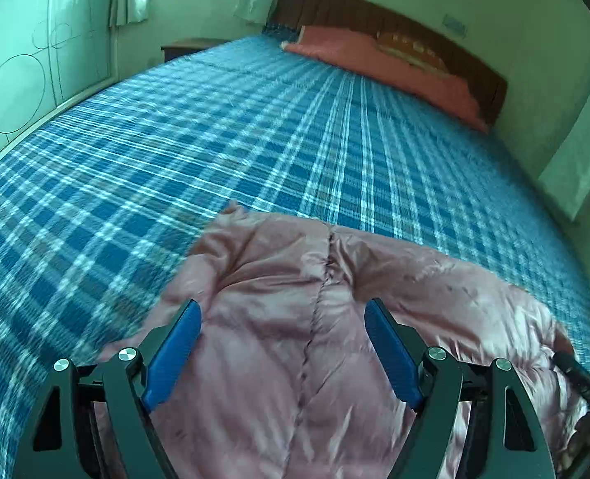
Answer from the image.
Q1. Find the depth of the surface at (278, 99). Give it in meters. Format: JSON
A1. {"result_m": 0.397}

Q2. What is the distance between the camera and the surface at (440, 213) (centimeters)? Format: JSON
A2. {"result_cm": 29.6}

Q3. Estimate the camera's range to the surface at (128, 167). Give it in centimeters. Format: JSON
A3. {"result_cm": 21.3}

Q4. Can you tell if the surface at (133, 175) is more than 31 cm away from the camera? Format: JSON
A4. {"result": false}

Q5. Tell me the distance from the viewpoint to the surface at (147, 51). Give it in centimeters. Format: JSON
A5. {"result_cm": 126.1}

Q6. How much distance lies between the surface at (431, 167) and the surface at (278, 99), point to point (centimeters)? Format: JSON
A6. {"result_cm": 28.8}

